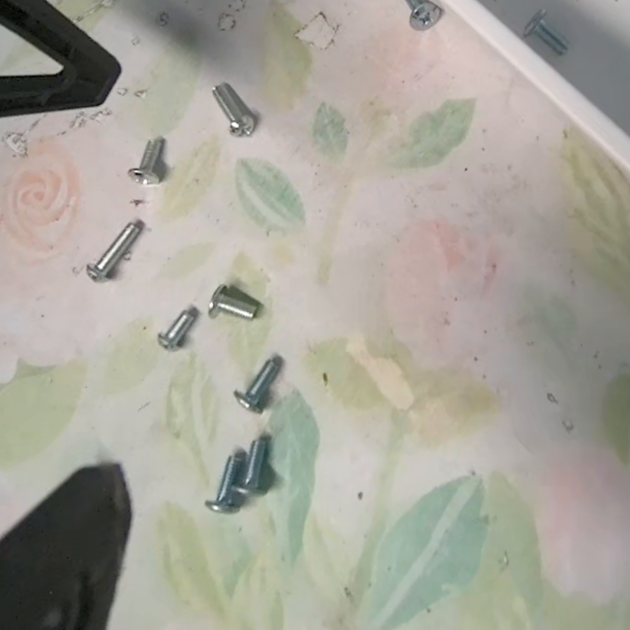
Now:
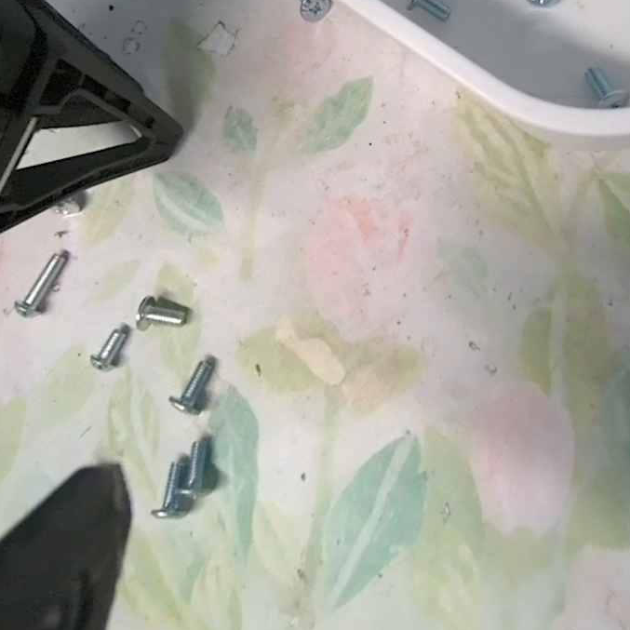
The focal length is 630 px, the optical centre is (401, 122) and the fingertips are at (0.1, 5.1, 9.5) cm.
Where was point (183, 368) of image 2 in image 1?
[249, 362]
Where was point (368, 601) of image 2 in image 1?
out of view
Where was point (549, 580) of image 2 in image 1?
out of view
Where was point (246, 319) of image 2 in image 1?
[317, 325]
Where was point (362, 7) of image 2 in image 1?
[475, 21]
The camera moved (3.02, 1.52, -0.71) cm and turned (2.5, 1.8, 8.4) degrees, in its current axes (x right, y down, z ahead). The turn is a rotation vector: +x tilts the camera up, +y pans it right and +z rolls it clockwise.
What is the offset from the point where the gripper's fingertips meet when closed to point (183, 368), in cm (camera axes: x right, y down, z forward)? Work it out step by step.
Same point in image 1: (249, 362)
Lens distortion: small
Without the rotation = (249, 362) rotated by (-2.5, -1.8, -8.4) degrees = (265, 418)
Disparity in x = 265 - 183 = 82 px
Pixels from centre = 265 - 401 = -136 px
Depth = (focal length * move right - pixels from centre * move ahead) / disparity = (630 * 3.02 - (-136) * (-0.71)) / 82 = (1902.6 - 96.56) / 82 = 1806.04 / 82 = 22.0 cm
Right of the camera ~ -7.6 cm
Down from the camera ~ 8.0 cm
From the fingertips = (right, down, depth) - fingertips = (-7.6, 8.0, 22.0) - (0.1, 5.1, 9.5) = (-7.7, 2.9, 12.5) cm
Between the fingers? no
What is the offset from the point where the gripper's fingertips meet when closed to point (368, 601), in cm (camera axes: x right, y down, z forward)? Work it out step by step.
Same point in image 1: out of view, so can't triangulate
Estimated depth ~ 19.5 cm
Right of the camera ~ -1.1 cm
Down from the camera ~ 13.8 cm
From the fingertips = (right, down, depth) - fingertips = (-1.1, 13.8, 19.5) - (0.1, 5.1, 9.5) = (-1.2, 8.7, 10.0) cm
Between the fingers? no
